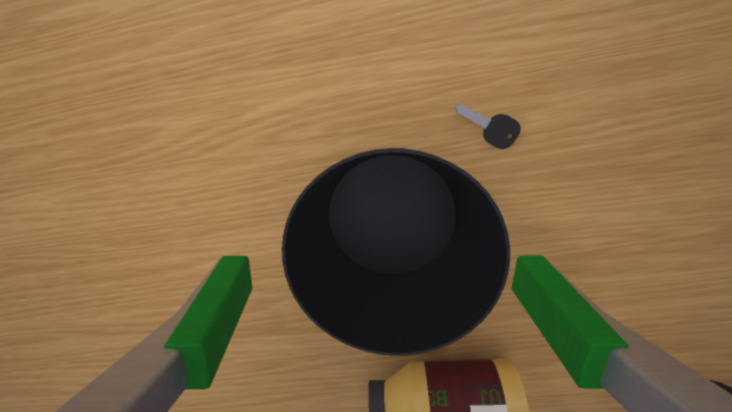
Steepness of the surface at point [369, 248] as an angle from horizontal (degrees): 0
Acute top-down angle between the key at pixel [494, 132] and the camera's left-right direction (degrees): 29
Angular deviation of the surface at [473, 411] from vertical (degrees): 60
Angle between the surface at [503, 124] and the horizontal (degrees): 0
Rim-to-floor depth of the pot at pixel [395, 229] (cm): 7.3
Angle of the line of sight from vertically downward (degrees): 19
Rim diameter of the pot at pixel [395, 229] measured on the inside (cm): 13.0
